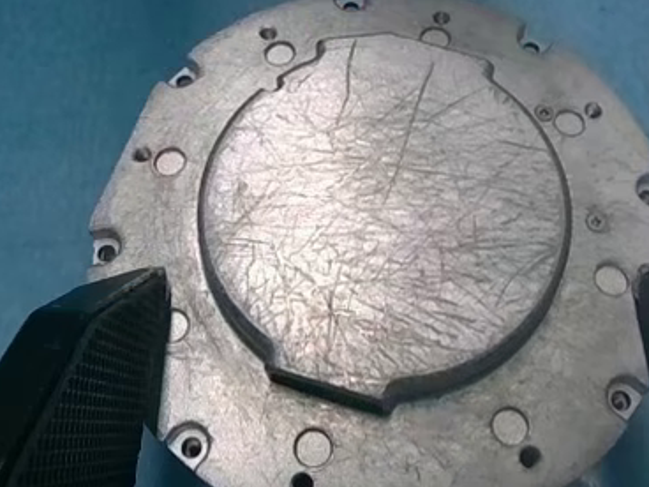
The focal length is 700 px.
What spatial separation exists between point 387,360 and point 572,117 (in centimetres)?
5.2

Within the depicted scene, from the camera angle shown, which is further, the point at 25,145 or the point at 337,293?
the point at 25,145

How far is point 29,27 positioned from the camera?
0.184 meters

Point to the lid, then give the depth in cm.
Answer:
[378,244], 10.0 cm

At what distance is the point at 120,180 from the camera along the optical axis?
0.369 ft

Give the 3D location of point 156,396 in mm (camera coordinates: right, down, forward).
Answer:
(-23, 21, 97)

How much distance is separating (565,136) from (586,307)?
2.9cm

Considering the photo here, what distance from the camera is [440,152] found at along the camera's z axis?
0.351ft

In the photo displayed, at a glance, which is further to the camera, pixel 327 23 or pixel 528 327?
pixel 327 23

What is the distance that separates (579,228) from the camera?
0.343ft

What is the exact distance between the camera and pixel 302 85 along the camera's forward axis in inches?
4.48

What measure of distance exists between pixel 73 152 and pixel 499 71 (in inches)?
4.06

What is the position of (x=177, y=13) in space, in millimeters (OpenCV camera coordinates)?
(-39, -60, 180)

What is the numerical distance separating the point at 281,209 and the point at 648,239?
0.181 ft

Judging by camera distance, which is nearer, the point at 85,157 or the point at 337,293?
the point at 337,293

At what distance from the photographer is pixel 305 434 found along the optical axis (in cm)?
9.4

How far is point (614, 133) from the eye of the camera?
112 mm

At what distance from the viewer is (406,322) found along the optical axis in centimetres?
9.6
